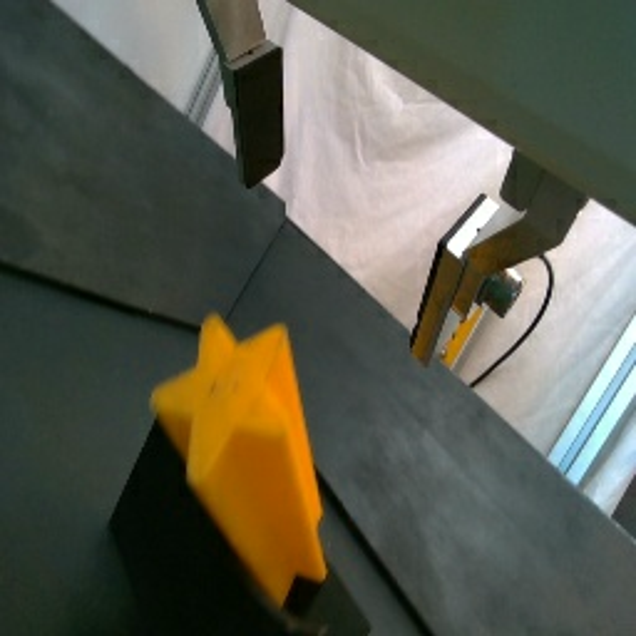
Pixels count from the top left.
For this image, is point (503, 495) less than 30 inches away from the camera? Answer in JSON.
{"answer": true}

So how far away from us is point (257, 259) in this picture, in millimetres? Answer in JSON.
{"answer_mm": 588}

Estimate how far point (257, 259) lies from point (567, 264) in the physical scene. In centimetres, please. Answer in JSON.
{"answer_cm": 43.0}

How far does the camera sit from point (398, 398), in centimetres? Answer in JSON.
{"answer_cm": 45.6}

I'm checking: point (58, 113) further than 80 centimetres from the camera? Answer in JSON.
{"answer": false}

